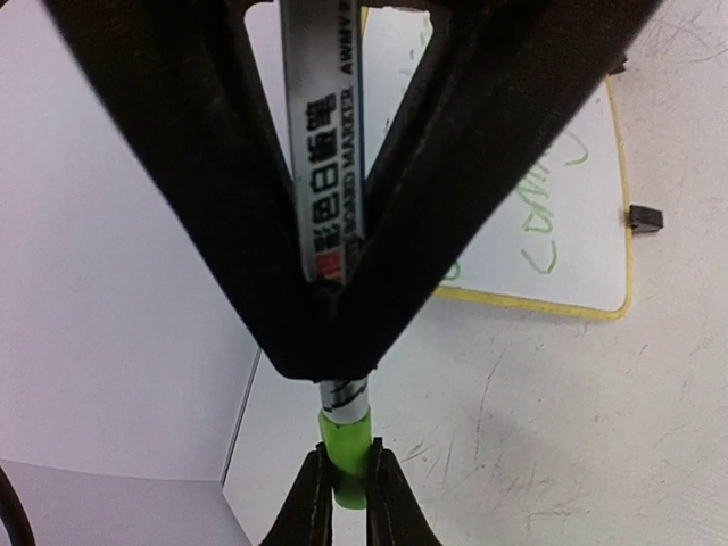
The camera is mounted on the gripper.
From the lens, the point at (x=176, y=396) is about 61 cm away.
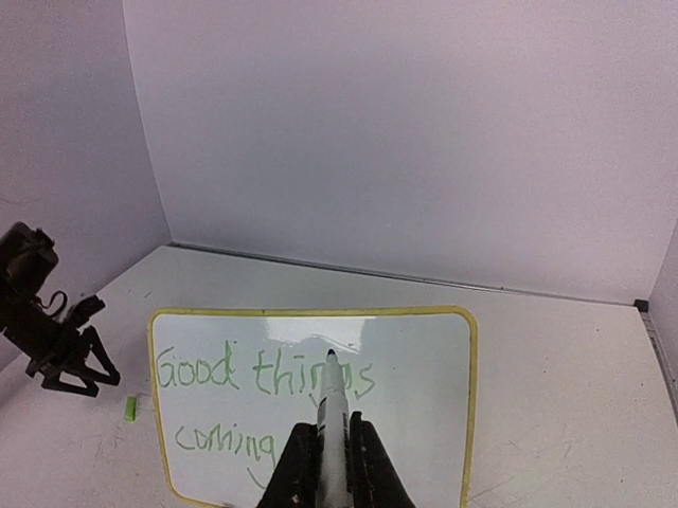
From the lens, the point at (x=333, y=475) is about 8 cm away.
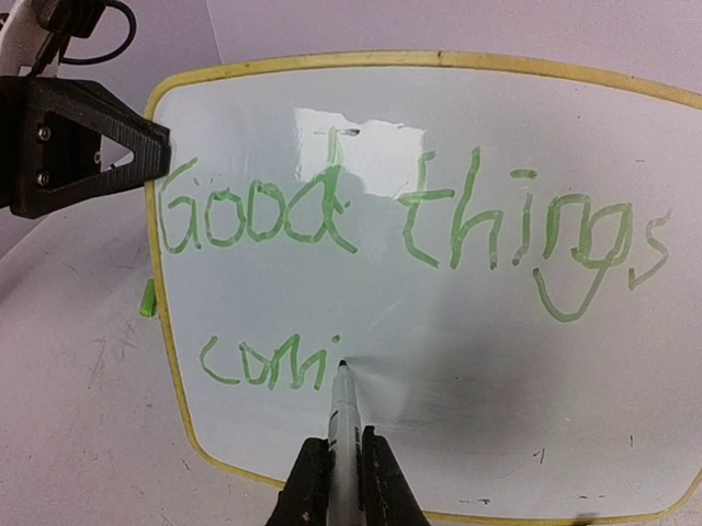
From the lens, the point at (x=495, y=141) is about 11 cm away.
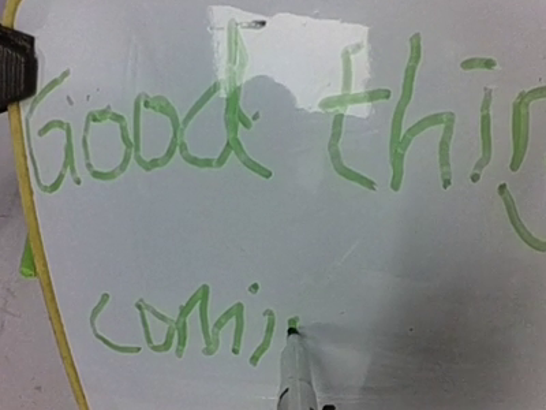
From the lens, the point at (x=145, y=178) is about 14 cm away.
